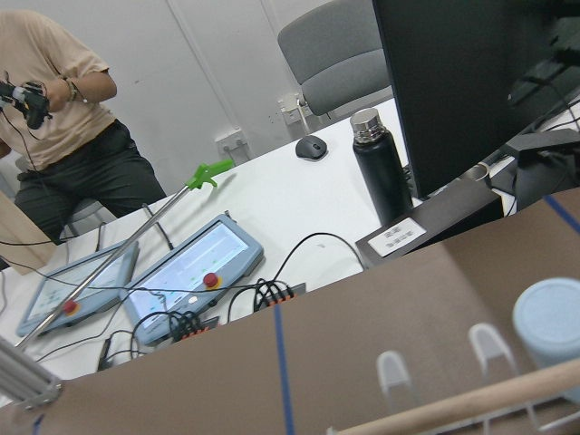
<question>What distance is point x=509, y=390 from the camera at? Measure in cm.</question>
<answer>Roughly 24.4 centimeters.</answer>
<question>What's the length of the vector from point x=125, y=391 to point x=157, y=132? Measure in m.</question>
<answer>Somewhere around 2.016 meters.</answer>
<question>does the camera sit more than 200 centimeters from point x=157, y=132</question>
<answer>Yep.</answer>
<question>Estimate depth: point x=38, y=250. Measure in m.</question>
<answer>Close to 1.252 meters.</answer>
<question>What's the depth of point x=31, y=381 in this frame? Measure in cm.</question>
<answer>Close to 61.2 centimeters.</answer>
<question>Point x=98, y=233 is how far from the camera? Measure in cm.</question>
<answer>That's 128.3 centimeters.</answer>
